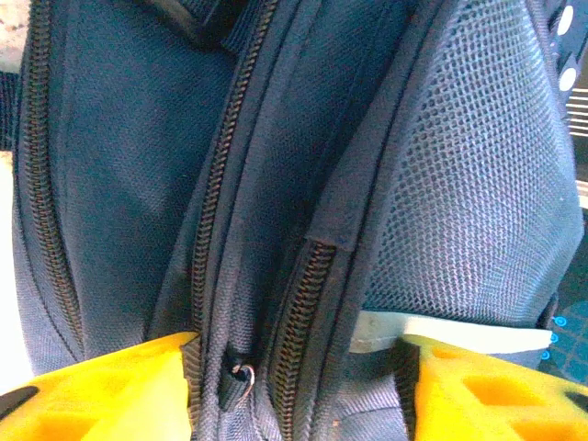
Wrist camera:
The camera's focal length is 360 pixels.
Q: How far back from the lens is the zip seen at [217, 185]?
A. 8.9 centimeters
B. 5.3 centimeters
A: A
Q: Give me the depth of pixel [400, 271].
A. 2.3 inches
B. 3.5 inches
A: B
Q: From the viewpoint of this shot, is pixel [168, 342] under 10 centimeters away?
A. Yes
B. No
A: A
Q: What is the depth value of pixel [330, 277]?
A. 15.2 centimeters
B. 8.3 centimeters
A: B
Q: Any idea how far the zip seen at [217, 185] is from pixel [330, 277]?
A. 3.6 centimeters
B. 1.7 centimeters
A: A
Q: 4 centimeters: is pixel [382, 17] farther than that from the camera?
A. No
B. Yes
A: B
